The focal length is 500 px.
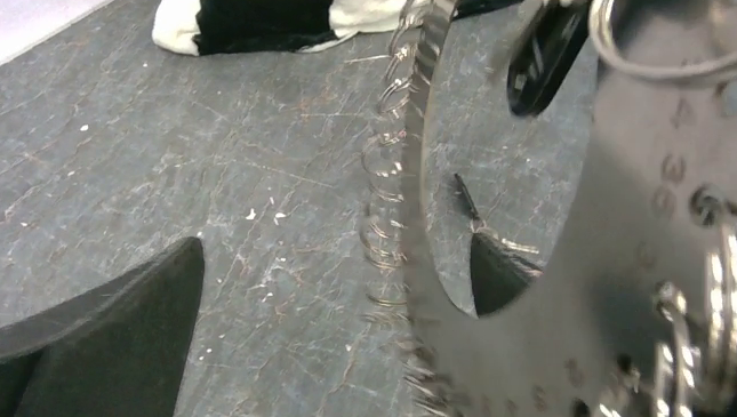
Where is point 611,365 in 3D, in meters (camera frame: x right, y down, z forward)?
(0.034, 0.022, 0.073)

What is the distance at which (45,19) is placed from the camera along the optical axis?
21.25 inches

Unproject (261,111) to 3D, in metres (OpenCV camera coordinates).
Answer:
(-0.108, -0.098, 0.487)

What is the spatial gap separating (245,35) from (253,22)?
0.068 feet

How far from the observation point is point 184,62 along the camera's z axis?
0.519 meters

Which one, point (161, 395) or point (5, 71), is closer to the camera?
point (161, 395)

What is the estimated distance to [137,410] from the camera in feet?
0.316

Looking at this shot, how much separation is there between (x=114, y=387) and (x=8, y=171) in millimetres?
460

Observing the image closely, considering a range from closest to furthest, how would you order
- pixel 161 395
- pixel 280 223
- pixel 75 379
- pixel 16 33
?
pixel 75 379 → pixel 161 395 → pixel 280 223 → pixel 16 33

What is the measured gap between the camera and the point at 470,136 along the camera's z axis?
48.0 cm

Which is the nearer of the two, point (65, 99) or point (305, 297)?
point (305, 297)

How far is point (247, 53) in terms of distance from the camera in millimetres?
530

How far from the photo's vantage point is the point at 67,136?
0.461 meters

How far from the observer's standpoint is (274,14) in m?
0.488

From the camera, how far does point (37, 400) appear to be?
64mm

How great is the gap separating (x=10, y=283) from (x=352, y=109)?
0.335 m

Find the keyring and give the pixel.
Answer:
(626, 230)

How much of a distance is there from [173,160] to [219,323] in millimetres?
169
